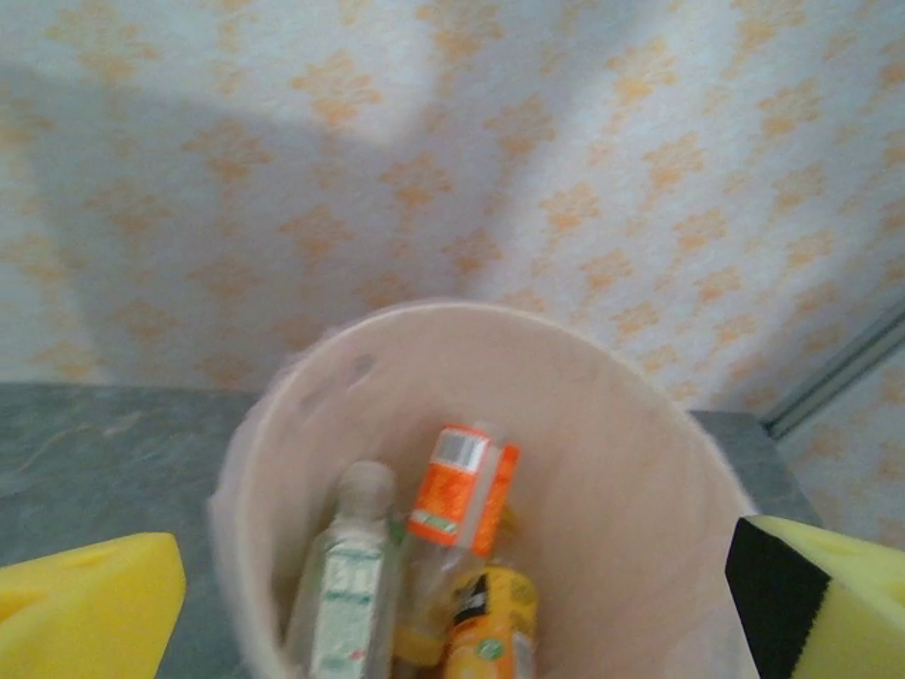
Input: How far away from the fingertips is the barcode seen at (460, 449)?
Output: 28.2 centimeters.
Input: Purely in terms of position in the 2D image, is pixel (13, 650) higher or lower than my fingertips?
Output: Lower.
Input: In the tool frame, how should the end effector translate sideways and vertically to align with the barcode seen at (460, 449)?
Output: Right: 0.5 centimeters and down: 15.5 centimeters.
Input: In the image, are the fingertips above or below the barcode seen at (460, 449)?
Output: Below.
